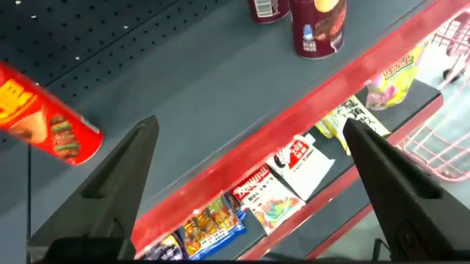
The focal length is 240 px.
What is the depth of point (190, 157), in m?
0.293
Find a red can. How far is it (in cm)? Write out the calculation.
Location: (48, 117)
Endpoints: (25, 140), (55, 97)
Size in the image = √((55 − 25)² + (140 − 97)²) = 52 px
Actual size ≈ 6.2 cm
Distance = focal length × actual size / size in the image = 240 × 6.2 / 52 = 28.6 cm
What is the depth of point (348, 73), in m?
0.299
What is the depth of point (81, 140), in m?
0.329
